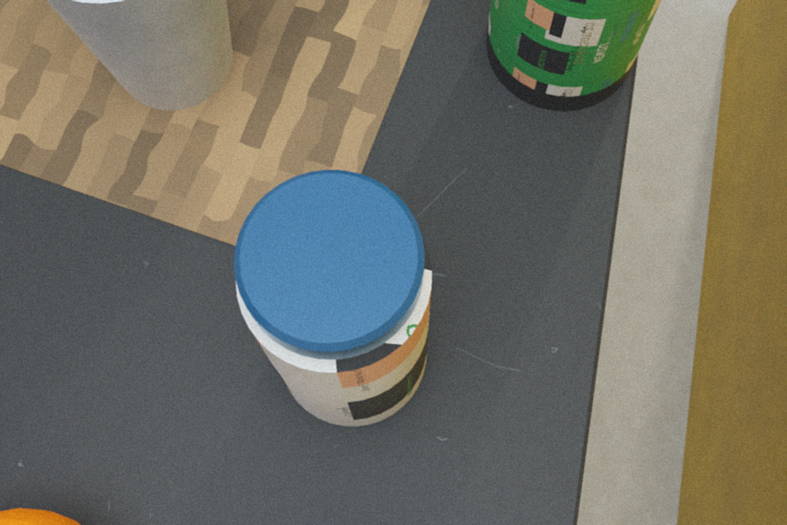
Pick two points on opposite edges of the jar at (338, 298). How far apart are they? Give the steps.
True span ≈ 5.8 cm
Endpoints: (238, 298), (429, 298)
Span in the image = 429 - 238 = 191 px
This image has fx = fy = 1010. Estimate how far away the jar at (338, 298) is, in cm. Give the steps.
Distance = focal length * true span / span in the image = 1010 * 5.8 / 191 = 30.7 cm
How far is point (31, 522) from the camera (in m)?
0.354
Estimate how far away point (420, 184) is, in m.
0.444
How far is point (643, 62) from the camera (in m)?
1.157
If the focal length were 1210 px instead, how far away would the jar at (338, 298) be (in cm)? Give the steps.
Distance = focal length * true span / span in the image = 1210 * 5.8 / 191 = 36.7 cm
